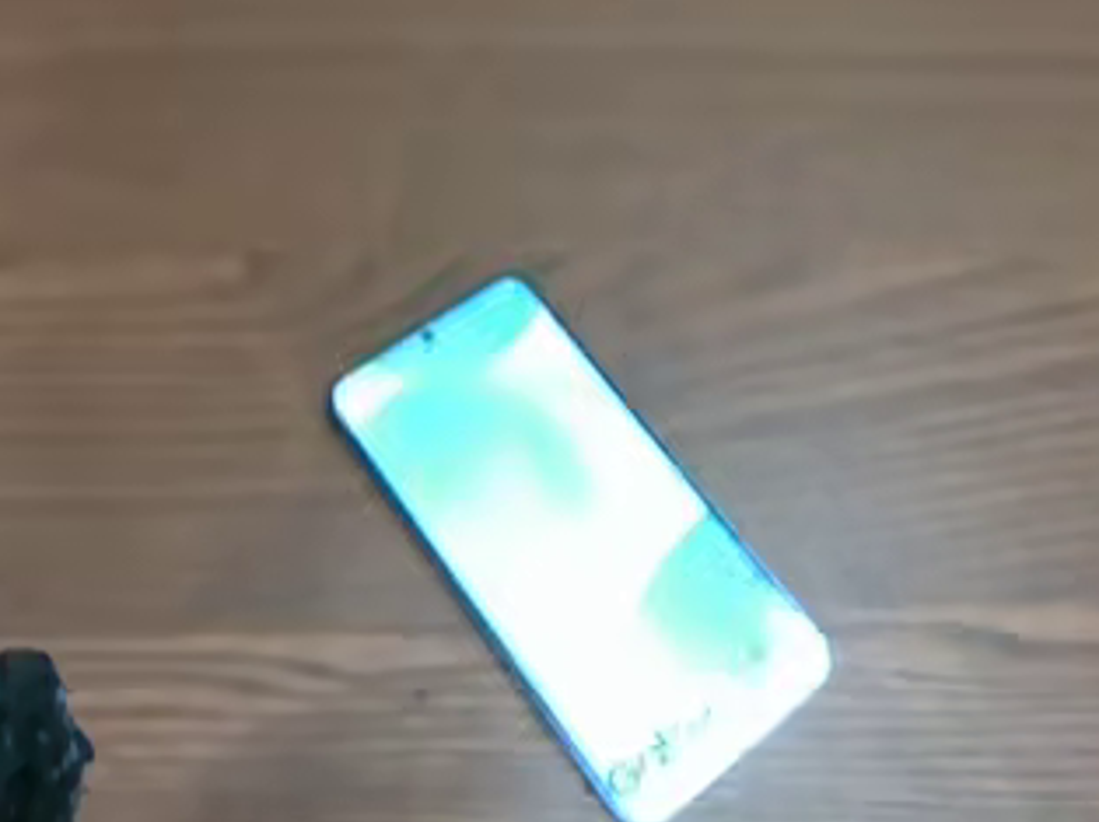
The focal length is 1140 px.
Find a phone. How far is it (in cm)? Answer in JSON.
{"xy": [663, 645], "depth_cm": 32.4}
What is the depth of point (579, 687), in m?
0.317
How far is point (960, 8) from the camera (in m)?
0.450
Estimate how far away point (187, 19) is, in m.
0.418
